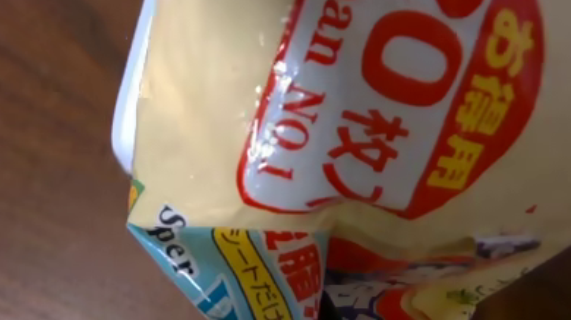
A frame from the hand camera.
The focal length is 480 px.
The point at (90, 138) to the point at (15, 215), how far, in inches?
Approximately 1.6 in.
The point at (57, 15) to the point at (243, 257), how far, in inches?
Approximately 6.2 in.
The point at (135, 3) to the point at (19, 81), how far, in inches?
Approximately 2.1 in.
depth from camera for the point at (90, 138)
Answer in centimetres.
Approximately 17.8 cm.
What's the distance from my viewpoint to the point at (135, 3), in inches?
Approximately 7.2 in.
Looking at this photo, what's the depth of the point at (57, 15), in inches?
Approximately 7.0 in.
